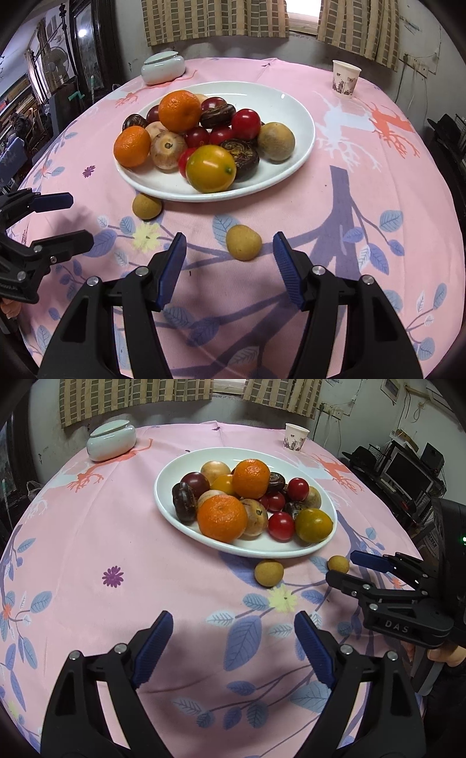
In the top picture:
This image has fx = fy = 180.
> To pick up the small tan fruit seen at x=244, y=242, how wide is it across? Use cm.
2.8 cm
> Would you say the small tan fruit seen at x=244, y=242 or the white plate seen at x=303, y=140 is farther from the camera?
the white plate
